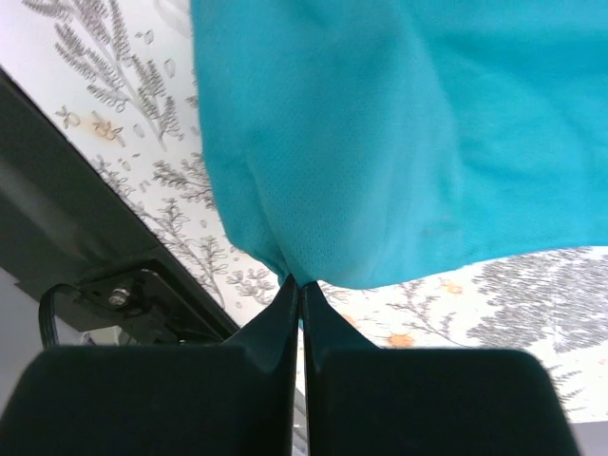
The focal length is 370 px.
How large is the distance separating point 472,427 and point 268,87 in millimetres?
136

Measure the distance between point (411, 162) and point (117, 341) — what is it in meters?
0.282

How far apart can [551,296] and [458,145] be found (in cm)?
13.6

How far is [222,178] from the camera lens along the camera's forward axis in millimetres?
168

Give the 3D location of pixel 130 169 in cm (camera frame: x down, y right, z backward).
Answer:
(-3.2, -9.0, -19.2)

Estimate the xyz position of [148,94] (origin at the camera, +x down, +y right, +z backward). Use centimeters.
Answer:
(-6.1, -6.9, -16.4)

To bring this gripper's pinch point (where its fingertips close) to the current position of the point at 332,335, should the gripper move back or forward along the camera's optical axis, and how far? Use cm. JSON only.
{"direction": "back", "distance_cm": 6.5}

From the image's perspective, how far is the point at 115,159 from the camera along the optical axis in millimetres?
188

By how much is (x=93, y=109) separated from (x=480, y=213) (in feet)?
0.651

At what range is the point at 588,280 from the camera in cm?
22.6

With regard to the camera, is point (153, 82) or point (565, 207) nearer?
point (153, 82)

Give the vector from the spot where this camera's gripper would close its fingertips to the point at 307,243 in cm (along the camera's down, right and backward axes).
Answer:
(-1.5, 0.3, 0.0)

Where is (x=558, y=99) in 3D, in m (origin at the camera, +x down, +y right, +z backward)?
(-0.057, 0.109, -0.158)

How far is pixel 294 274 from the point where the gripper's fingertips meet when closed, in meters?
0.005

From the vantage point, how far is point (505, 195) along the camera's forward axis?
0.190m

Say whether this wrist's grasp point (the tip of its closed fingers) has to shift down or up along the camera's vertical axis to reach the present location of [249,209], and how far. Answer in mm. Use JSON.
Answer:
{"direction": "up", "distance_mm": 29}

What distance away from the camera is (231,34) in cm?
13.7

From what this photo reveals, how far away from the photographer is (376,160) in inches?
6.07

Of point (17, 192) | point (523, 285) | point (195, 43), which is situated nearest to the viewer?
point (195, 43)

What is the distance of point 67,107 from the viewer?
0.559 ft

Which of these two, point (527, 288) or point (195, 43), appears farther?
point (527, 288)

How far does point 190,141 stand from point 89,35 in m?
0.056

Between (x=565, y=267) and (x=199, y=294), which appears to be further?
(x=199, y=294)

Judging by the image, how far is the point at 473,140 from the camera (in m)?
0.173

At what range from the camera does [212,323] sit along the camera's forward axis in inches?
11.09

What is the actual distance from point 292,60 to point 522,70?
0.095m

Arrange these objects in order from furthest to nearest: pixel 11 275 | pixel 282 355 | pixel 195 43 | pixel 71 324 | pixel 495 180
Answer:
pixel 71 324, pixel 11 275, pixel 495 180, pixel 195 43, pixel 282 355
